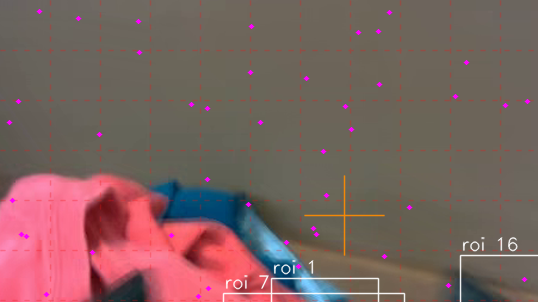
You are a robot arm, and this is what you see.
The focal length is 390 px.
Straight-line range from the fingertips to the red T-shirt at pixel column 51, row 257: 14.8 cm.
